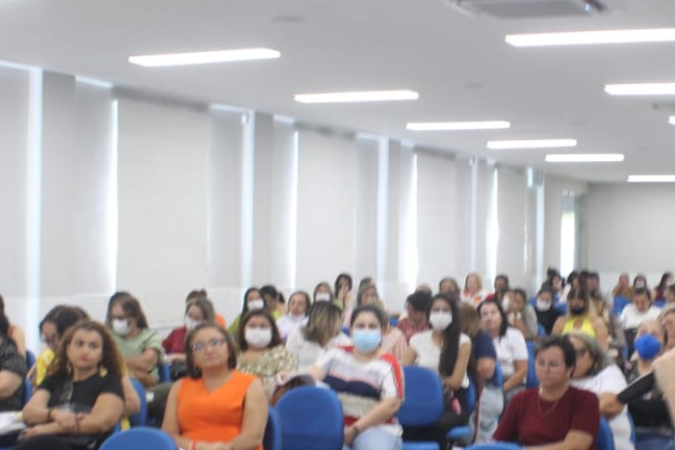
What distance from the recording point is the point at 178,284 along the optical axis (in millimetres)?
13681

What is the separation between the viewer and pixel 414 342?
8429 mm

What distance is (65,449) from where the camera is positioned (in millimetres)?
5829

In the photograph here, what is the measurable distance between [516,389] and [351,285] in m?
5.53

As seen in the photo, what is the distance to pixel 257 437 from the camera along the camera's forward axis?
5625mm

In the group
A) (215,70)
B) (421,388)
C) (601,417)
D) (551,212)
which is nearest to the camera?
(601,417)

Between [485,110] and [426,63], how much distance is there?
3.35 meters

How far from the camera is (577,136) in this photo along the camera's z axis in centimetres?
1628

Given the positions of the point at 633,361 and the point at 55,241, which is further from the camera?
the point at 55,241

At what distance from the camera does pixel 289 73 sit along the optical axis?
36.9 ft

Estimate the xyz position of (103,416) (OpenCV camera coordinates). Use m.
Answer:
(-1.09, 0.91, 5.90)

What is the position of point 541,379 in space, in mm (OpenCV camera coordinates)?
(894, 680, 5300)

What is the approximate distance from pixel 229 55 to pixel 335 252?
260 inches

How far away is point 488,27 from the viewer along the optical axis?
8.61 metres

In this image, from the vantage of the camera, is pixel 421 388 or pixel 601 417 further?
pixel 421 388

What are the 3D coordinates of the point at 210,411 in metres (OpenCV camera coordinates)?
(-0.59, 0.87, 5.77)

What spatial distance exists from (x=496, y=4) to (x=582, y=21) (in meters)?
1.03

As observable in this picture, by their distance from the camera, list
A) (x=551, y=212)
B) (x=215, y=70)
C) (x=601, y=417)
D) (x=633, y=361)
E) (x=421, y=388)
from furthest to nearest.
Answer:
(x=551, y=212), (x=215, y=70), (x=633, y=361), (x=421, y=388), (x=601, y=417)

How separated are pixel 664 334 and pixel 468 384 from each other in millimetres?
1386

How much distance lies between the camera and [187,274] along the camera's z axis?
13.8m

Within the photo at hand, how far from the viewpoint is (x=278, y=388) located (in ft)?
24.5

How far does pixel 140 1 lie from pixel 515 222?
15.9 m

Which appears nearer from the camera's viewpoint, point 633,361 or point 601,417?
point 601,417
